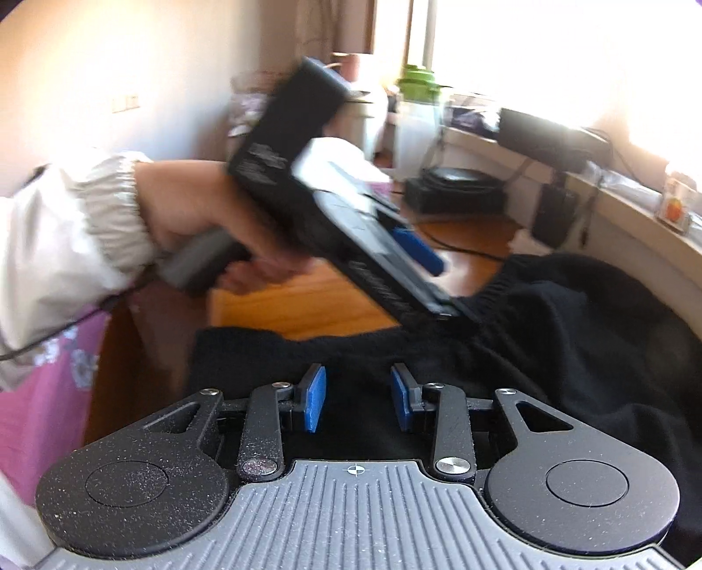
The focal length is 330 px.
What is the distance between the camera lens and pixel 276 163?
14.4cm

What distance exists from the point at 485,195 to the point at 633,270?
0.22 meters

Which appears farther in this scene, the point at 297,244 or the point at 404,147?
the point at 404,147

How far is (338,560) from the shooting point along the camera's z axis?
0.04 metres

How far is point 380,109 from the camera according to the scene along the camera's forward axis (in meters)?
0.55

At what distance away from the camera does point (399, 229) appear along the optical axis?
232 millimetres

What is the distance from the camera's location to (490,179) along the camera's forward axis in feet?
1.37

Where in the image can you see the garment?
[570,351]

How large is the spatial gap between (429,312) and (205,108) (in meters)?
1.48

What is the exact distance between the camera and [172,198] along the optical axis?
6.47 inches

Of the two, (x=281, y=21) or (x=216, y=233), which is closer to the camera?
(x=216, y=233)

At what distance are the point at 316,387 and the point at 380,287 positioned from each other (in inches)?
2.63

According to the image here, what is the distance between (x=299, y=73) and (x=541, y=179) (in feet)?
1.13

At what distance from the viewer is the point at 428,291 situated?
0.17 metres

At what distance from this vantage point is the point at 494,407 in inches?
3.32

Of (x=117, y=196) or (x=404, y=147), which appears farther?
(x=404, y=147)

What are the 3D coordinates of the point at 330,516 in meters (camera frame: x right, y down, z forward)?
(-0.005, 0.037, 0.045)

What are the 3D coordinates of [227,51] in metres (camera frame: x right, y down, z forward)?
(-0.572, -1.039, 1.028)
